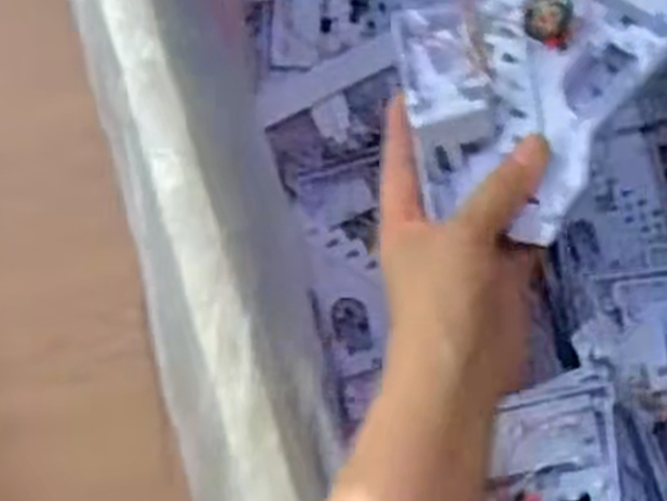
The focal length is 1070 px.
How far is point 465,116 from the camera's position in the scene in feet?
1.575

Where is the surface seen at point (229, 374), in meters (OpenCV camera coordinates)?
(-0.045, 0.056, 0.492)

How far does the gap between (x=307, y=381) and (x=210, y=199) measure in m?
0.096

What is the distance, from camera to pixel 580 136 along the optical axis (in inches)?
18.82

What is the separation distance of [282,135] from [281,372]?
0.259m

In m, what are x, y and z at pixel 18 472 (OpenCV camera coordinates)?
(-0.251, 0.181, 0.915)

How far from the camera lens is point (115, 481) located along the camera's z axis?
0.896 meters

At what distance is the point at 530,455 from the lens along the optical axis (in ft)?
1.773

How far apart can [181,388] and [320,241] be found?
0.671 ft

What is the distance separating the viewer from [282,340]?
512 millimetres

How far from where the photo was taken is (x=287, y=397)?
499mm

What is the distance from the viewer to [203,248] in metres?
0.502

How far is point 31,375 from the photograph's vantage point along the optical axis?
928mm

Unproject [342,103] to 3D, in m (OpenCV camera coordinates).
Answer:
(0.008, -0.096, 0.712)

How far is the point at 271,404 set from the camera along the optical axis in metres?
0.492
